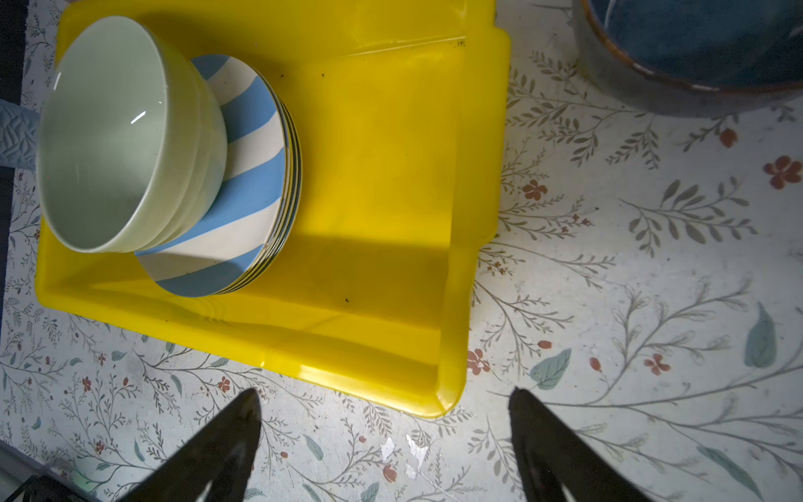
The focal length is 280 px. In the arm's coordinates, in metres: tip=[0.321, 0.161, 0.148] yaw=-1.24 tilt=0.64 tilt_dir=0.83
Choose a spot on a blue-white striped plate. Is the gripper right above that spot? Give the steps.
Blue-white striped plate: at (248, 174)
Going straight down, the gripper lands at: (442, 327)
Error right in the picture ≈ -0.152 m
Error up in the picture ≈ 0.119 m
Picture right, in the arm's axes = (cos(yaw), sin(yaw)) = (cos(-1.24), sin(-1.24)) = (0.325, -0.946)
Picture up, in the arm's axes = (-sin(yaw), cos(yaw)) = (0.946, 0.325)
Move = error right × picture right + error up × picture up = -0.152 × (0.325, -0.946) + 0.119 × (0.946, 0.325) = (0.063, 0.182) m
Goal = tip + move = (0.321, 0.161) + (0.063, 0.182) = (0.384, 0.343) m
Distance to move = √(0.063² + 0.182²) = 0.193 m
Lined up (within 0.02 m)? 0.193 ≥ 0.02, so no
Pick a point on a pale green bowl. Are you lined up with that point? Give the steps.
Pale green bowl: at (113, 139)
Going straight down, the gripper lands at: (442, 327)
Error right in the picture ≈ -0.284 m
Error up in the picture ≈ 0.157 m
Picture right, in the arm's axes = (cos(yaw), sin(yaw)) = (cos(-1.24), sin(-1.24)) = (0.325, -0.946)
Picture up, in the arm's axes = (-sin(yaw), cos(yaw)) = (0.946, 0.325)
Move = error right × picture right + error up × picture up = -0.284 × (0.325, -0.946) + 0.157 × (0.946, 0.325) = (0.056, 0.320) m
Goal = tip + move = (0.321, 0.161) + (0.056, 0.320) = (0.377, 0.481) m
Distance to move = √(0.056² + 0.320²) = 0.325 m
Lined up (within 0.02 m)? 0.325 ≥ 0.02, so no
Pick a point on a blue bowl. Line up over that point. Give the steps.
Blue bowl: at (695, 43)
Going straight down, the gripper lands at: (442, 327)
Error right in the picture ≈ 0.160 m
Error up in the picture ≈ 0.170 m
Picture right, in the arm's axes = (cos(yaw), sin(yaw)) = (cos(-1.24), sin(-1.24)) = (0.325, -0.946)
Picture up, in the arm's axes = (-sin(yaw), cos(yaw)) = (0.946, 0.325)
Move = error right × picture right + error up × picture up = 0.160 × (0.325, -0.946) + 0.170 × (0.946, 0.325) = (0.213, -0.096) m
Goal = tip + move = (0.321, 0.161) + (0.213, -0.096) = (0.534, 0.065) m
Distance to move = √(0.213² + (-0.096)²) = 0.234 m
Lined up to begin with (within 0.02 m)? 0.234 ≥ 0.02, so no
